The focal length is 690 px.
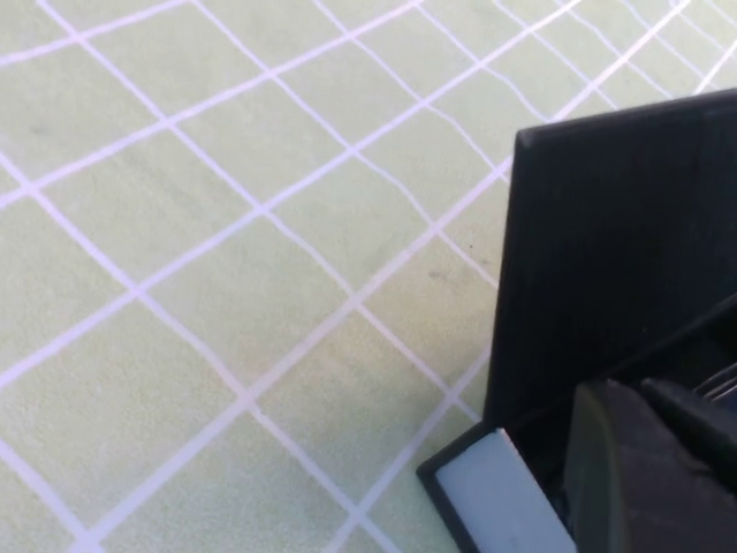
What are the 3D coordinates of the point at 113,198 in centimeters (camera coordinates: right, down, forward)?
(-6.8, -2.4, 18.9)

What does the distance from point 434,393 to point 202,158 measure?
0.098 metres

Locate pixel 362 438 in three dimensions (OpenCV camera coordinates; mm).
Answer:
(0, 39, 180)

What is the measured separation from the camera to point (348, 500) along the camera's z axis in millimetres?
170

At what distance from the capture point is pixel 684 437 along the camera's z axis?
90 mm

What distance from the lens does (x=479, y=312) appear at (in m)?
0.221

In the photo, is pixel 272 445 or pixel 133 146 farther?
pixel 133 146

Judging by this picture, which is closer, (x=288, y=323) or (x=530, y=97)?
(x=288, y=323)

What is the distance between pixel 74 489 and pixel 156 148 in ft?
0.331

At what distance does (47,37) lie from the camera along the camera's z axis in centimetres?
21.3

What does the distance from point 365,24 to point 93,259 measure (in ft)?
0.522

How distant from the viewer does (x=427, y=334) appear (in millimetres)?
208

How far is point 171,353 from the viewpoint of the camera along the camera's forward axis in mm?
171

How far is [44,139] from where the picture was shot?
19.1cm

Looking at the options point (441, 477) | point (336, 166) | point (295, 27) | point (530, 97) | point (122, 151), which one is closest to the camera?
point (441, 477)

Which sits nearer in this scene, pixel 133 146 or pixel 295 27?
pixel 133 146

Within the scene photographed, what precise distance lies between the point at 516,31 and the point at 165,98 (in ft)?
0.591

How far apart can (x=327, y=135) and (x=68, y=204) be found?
3.51 inches

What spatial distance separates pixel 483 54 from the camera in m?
0.302

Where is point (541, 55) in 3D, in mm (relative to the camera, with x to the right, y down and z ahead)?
(81, -106, 320)

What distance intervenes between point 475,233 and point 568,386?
86mm

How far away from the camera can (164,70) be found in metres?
0.224

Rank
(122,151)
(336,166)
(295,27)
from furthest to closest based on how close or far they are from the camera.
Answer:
(295,27)
(336,166)
(122,151)
